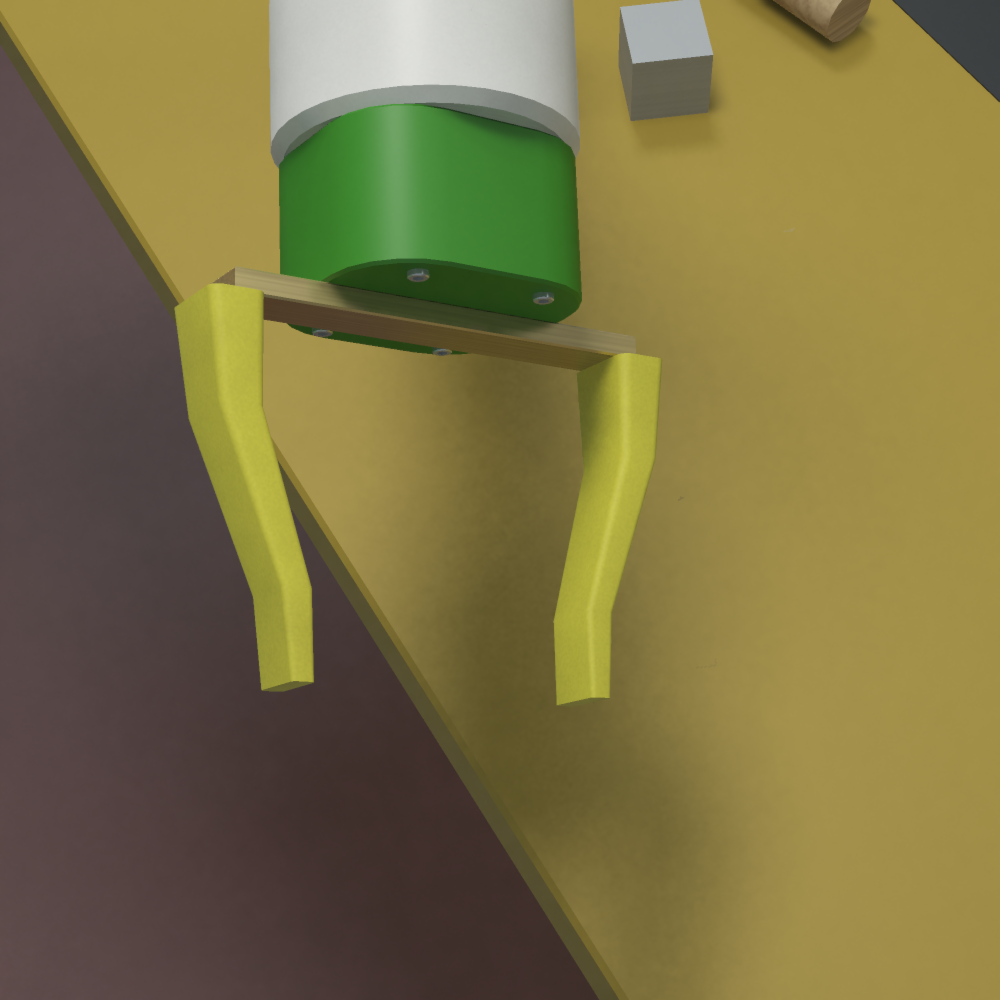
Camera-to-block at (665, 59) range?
73.8 centimeters.
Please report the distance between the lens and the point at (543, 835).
60.3 centimeters.
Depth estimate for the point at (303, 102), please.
46.2 centimeters.
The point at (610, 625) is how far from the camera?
47.7 centimeters.
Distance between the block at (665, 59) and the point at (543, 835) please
29.9 centimeters.
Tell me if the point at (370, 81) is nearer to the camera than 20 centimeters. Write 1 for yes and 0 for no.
0
